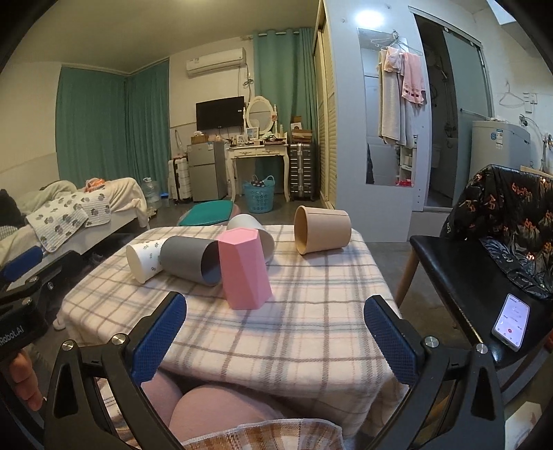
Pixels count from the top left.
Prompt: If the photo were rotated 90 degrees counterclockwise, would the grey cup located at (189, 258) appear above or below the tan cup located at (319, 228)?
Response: below

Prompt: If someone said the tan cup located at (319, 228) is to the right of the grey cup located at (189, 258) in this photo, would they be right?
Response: yes

